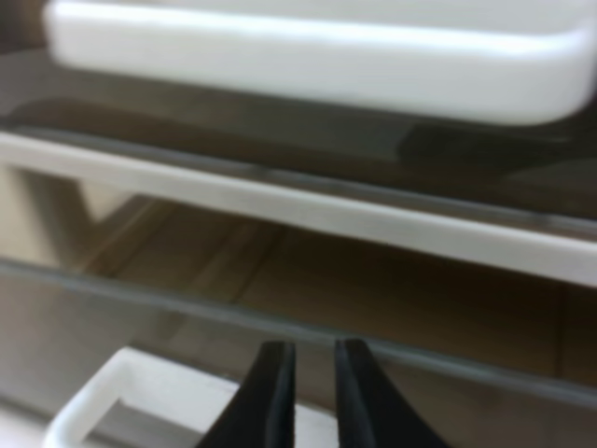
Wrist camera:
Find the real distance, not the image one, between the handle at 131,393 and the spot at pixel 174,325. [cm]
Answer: 3.9
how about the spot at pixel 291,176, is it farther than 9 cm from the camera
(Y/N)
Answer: Y
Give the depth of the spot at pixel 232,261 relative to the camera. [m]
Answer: 0.307
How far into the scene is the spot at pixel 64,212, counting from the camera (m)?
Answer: 0.277
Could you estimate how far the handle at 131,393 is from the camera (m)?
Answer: 0.247
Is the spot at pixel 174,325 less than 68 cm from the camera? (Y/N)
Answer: Y
